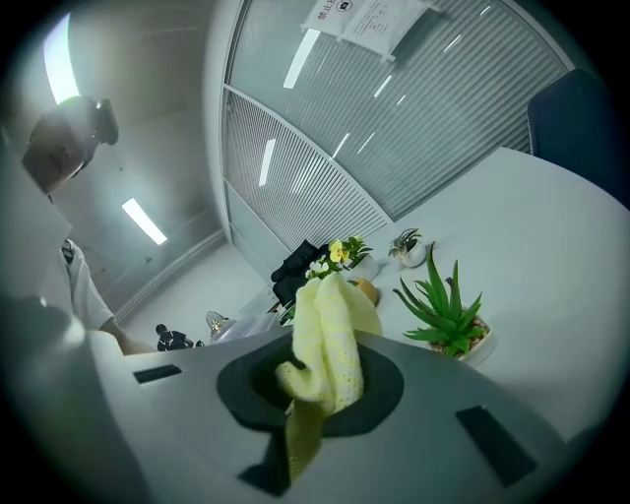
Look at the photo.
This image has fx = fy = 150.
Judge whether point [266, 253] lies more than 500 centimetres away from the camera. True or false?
false
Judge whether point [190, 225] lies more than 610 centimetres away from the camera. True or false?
false
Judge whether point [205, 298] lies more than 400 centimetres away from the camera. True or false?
false
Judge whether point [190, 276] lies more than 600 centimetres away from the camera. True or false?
false
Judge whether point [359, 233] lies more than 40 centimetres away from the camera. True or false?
true
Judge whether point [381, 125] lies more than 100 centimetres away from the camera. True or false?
false
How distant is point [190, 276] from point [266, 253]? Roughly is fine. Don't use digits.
two hundred forty centimetres
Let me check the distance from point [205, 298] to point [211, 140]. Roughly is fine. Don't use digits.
three hundred seventeen centimetres
